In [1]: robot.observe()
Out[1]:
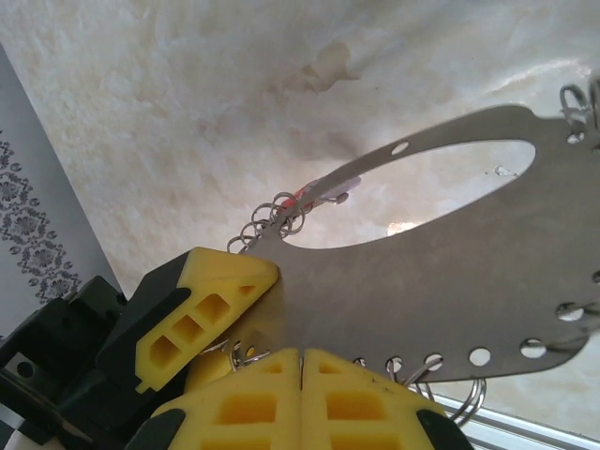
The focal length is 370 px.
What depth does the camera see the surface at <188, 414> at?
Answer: That's 2.4in.
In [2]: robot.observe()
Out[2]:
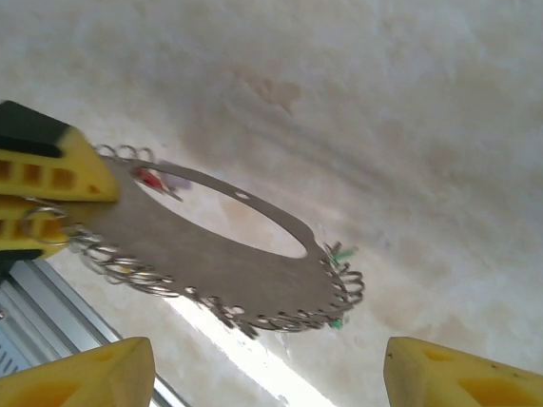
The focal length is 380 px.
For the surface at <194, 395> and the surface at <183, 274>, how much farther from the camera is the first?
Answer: by 6.9in
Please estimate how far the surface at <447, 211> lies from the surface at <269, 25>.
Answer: approx 9.4in
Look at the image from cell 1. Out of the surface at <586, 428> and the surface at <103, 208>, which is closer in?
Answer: The surface at <586, 428> is closest.
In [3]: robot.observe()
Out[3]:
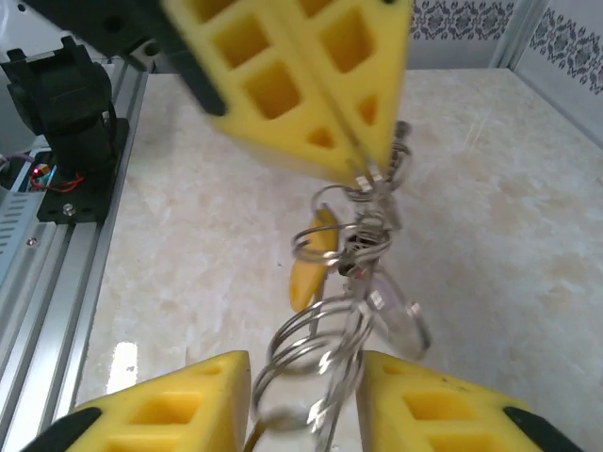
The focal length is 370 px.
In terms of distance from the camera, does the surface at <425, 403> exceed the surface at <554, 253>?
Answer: No.
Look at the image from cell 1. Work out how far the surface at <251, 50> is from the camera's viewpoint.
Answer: 10.9in.
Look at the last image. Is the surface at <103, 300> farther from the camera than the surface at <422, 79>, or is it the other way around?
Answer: That would be the surface at <422, 79>.
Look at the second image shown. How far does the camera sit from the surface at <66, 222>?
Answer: The camera is 6.2in from the surface at <66, 222>.
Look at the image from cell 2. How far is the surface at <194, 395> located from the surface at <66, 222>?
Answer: It comes to 9.1in.
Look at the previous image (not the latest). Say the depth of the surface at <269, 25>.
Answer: Estimated at 14.4in.
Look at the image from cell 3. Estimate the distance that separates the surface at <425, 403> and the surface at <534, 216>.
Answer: Just about 18.8in.
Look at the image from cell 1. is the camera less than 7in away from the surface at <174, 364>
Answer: Yes.
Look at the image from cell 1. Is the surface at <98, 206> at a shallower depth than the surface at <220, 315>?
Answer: No.
